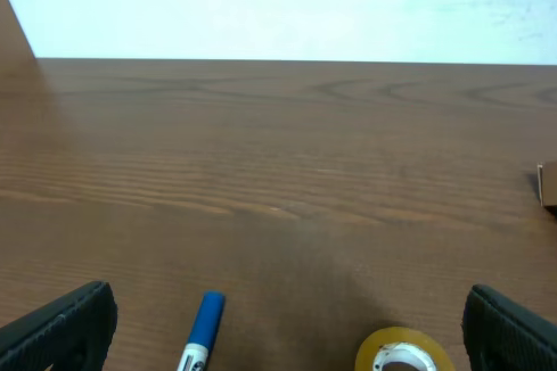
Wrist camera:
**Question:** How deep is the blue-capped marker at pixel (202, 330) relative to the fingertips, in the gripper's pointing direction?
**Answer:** 9.7 centimeters

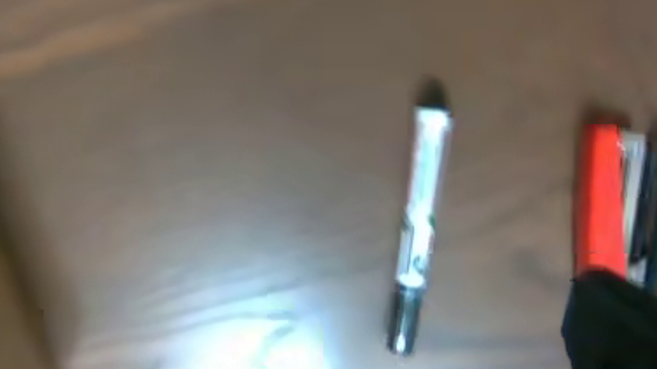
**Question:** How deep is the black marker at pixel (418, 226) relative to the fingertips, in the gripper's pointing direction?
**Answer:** 18.0 centimeters

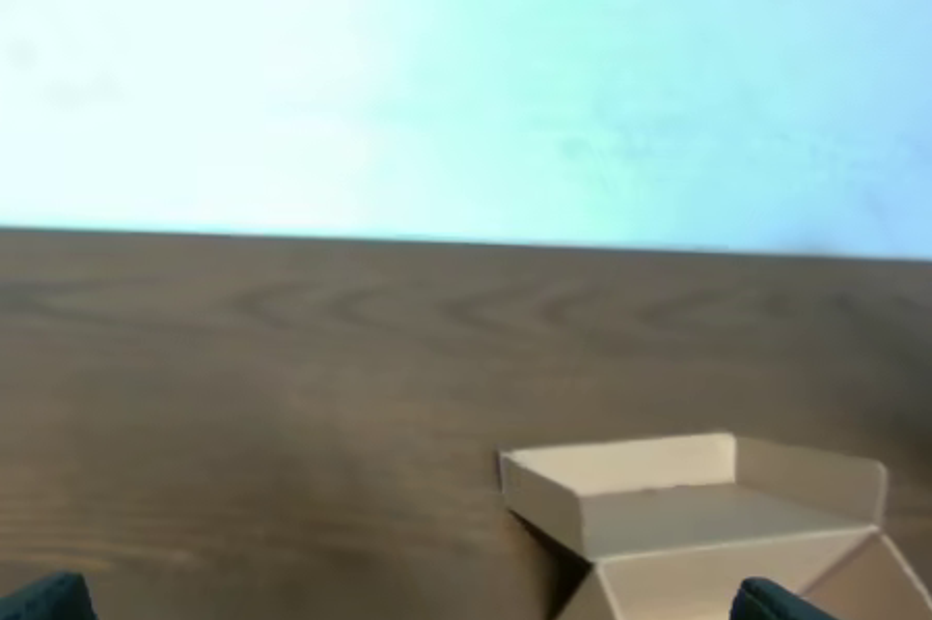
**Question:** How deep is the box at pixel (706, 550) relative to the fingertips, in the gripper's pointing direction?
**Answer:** 22.7 centimeters

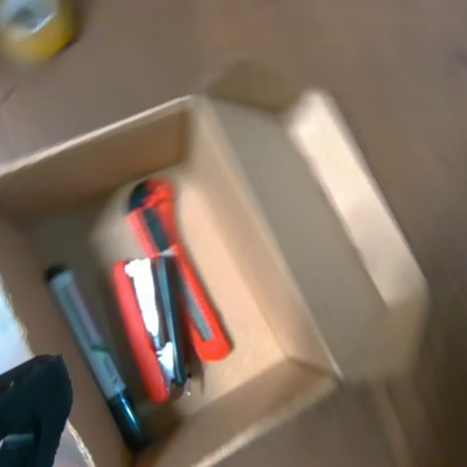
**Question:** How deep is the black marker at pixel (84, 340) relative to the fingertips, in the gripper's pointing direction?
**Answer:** 16.6 centimeters

